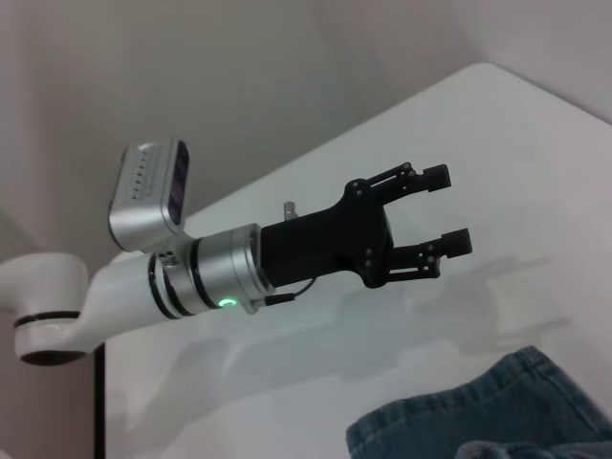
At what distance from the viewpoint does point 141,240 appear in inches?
14.96

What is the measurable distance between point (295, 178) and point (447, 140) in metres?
0.199

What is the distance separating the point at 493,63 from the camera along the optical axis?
76.9 centimetres

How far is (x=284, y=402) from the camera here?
50.3 cm

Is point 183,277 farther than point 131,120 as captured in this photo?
No

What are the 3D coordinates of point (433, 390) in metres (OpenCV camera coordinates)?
(0.095, 0.125, 0.454)

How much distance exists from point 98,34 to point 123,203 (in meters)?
0.896

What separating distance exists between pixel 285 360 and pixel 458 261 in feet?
0.612

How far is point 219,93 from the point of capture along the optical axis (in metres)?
1.319

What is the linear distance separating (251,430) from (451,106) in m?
0.470

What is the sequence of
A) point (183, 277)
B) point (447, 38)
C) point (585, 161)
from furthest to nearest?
point (447, 38) → point (585, 161) → point (183, 277)

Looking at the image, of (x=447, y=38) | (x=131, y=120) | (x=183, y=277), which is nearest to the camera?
(x=183, y=277)

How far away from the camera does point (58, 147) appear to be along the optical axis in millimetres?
1139

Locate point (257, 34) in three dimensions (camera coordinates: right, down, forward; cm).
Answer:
(-12.1, -43.2, 128.2)

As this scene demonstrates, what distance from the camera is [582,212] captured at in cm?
53.0

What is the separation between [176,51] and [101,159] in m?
0.281

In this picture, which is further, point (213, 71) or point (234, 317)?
point (213, 71)

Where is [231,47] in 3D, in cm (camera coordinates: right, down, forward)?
(-17.6, -40.2, 127.3)

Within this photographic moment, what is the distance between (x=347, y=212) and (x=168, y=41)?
94.5cm

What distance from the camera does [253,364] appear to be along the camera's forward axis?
0.549 m

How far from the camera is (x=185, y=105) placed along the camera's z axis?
51.22 inches

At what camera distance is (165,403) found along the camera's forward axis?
55.8cm

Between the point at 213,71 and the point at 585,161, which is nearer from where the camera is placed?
the point at 585,161
